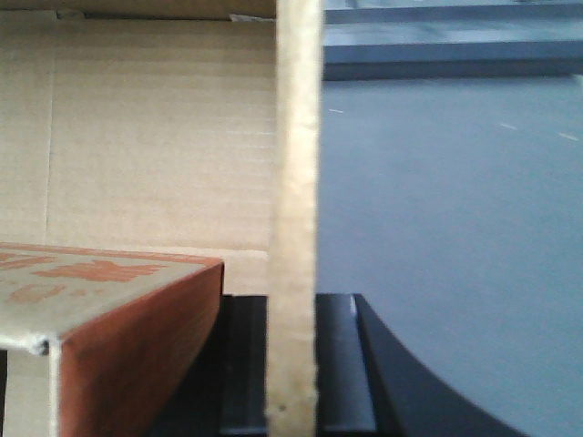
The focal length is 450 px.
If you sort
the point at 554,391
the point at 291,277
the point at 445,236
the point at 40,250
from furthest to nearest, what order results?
the point at 445,236 > the point at 554,391 > the point at 40,250 > the point at 291,277

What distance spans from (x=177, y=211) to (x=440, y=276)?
40.1cm

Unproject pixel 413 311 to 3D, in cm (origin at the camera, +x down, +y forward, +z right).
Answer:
(12.8, 54.1, 14.5)

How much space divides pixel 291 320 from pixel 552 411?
0.516m

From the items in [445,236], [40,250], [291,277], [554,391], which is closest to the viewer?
[291,277]

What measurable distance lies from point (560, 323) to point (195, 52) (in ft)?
1.604

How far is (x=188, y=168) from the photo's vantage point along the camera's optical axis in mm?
264

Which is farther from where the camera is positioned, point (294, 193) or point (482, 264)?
point (482, 264)

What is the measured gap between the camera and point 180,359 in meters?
0.156

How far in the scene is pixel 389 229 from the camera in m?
0.605

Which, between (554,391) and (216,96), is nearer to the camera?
(216,96)

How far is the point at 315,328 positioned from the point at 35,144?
0.246 meters

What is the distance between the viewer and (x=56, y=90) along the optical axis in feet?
0.892

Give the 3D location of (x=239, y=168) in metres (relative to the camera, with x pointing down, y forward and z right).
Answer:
(-0.021, 0.263, -0.031)

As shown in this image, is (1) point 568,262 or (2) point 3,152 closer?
(2) point 3,152

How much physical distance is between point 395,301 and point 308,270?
19.96 inches

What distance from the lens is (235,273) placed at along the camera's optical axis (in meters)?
0.258

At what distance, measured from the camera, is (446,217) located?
0.616m

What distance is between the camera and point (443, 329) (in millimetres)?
523

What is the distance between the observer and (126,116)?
0.269 meters

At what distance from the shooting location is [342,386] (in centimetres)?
8.1

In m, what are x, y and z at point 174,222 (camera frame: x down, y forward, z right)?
(0.010, 0.262, -0.068)

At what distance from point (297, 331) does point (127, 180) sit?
22.1 centimetres
